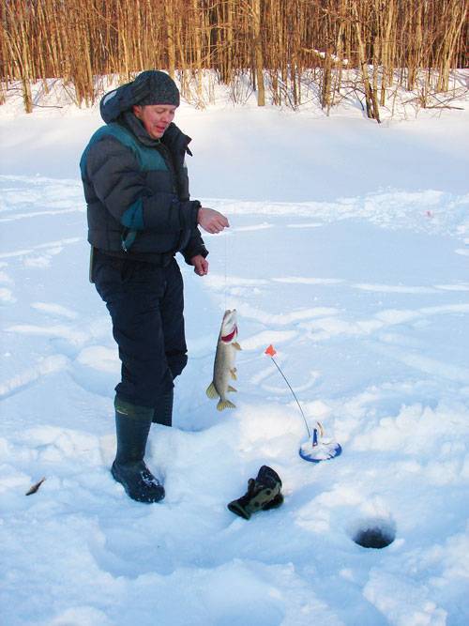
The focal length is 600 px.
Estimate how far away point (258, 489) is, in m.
2.709
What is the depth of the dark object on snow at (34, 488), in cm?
280.0
